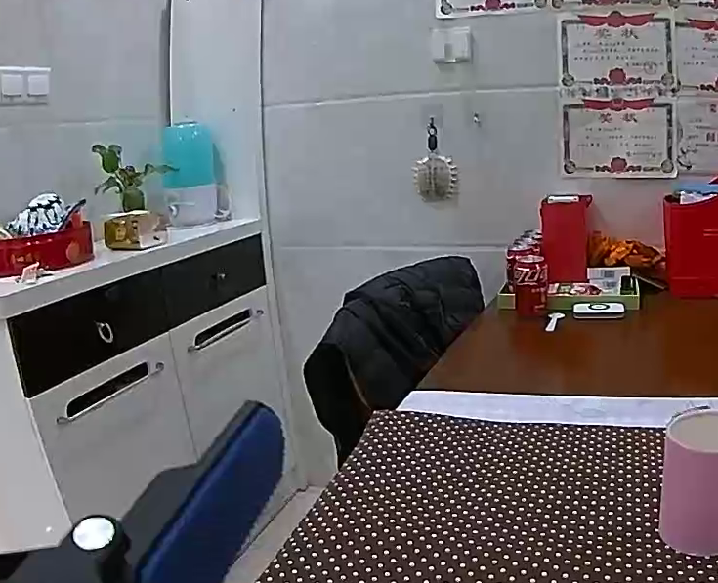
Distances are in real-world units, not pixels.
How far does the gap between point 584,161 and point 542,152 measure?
4.07 inches

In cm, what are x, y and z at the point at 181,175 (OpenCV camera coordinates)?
(-49.9, -30.0, 159.1)

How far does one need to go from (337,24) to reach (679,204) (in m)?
0.975

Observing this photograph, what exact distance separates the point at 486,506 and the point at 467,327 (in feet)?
1.903

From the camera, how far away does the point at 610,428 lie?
672mm

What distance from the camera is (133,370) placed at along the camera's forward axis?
123.1 cm

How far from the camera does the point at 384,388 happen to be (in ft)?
3.170

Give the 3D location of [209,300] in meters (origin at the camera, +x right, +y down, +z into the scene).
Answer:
(-0.375, 0.026, 1.474)

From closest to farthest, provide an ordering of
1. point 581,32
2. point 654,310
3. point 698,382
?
point 698,382, point 654,310, point 581,32

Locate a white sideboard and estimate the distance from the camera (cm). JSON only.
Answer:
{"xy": [113, 333], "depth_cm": 117.7}

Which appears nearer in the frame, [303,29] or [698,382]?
[698,382]

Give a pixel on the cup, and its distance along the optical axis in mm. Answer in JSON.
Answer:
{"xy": [709, 481], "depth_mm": 411}

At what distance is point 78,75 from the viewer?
4.495 ft

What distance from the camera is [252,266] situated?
1.651 meters

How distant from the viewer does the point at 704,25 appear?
1.120 m

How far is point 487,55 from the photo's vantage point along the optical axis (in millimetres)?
1351

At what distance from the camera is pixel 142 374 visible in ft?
4.106

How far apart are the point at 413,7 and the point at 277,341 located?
39.20 inches

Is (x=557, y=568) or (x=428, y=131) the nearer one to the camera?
(x=557, y=568)
